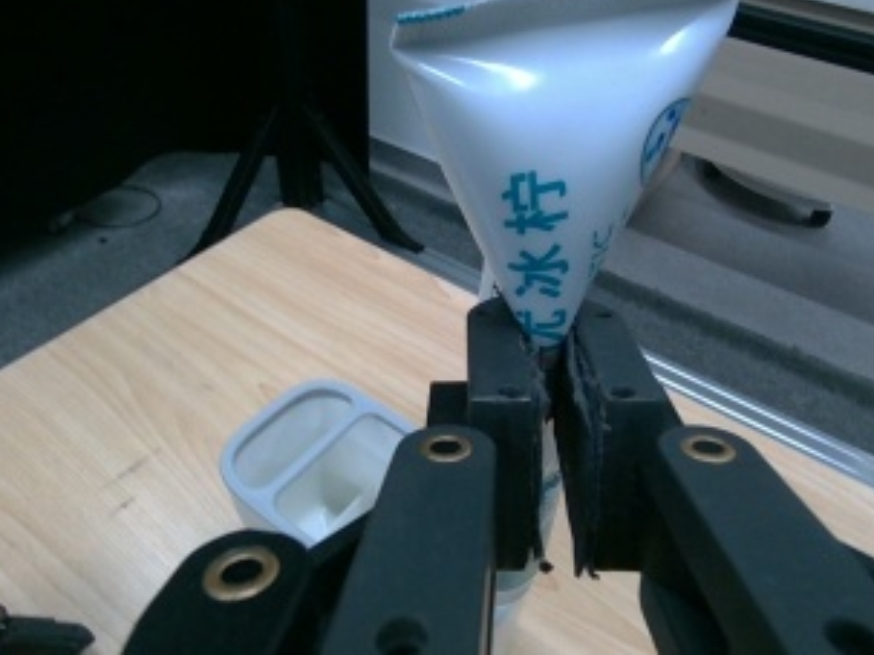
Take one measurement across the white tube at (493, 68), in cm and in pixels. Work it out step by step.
True span ≈ 3.7 cm
Edges: (400, 18), (661, 158)
Span in the image = √((661 − 400)² + (158 − 18)²) = 296 px
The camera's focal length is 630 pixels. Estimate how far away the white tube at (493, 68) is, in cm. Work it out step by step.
Depth = focal length × true span ÷ span in the image = 630 × 3.7 ÷ 296 = 7.9 cm
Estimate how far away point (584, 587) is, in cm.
37.1
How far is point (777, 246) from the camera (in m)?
1.70
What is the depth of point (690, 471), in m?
0.07
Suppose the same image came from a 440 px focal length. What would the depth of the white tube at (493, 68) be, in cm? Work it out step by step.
Depth = focal length × true span ÷ span in the image = 440 × 3.7 ÷ 296 = 5.5 cm
